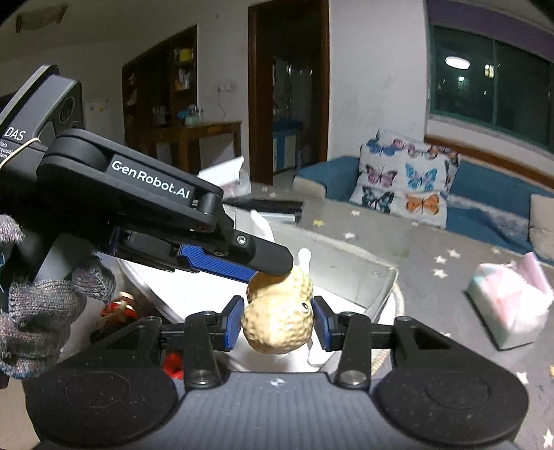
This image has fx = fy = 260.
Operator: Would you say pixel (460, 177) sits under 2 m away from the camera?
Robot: yes
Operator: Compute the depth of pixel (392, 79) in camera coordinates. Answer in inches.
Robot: Approximately 60.2 in.
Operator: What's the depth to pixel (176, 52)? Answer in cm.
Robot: Pixel (176, 52) sits about 259.5 cm away.
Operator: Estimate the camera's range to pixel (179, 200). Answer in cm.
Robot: Somewhere near 9.6 cm.
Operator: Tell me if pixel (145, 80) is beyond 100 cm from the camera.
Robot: yes
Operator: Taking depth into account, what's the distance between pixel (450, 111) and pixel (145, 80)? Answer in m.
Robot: Approximately 4.274 m.
